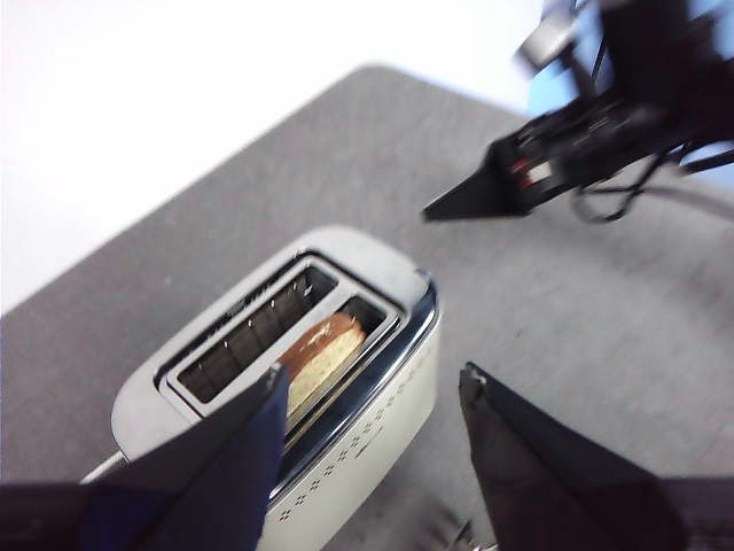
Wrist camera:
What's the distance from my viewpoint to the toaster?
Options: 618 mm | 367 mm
367 mm

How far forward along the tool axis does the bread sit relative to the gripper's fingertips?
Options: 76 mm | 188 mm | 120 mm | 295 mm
188 mm

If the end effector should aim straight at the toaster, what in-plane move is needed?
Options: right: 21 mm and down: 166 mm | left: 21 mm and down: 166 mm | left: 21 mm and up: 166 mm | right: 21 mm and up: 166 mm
left: 21 mm and down: 166 mm

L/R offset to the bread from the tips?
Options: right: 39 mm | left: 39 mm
left: 39 mm

